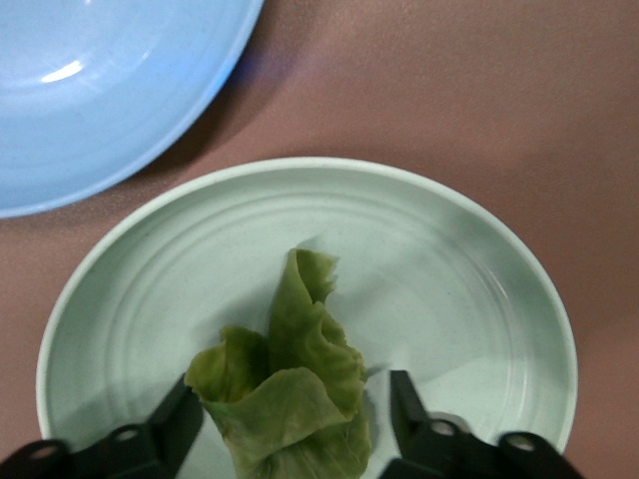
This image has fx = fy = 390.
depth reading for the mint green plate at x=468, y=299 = 15 centimetres
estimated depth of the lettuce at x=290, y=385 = 13 centimetres
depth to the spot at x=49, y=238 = 15 centimetres
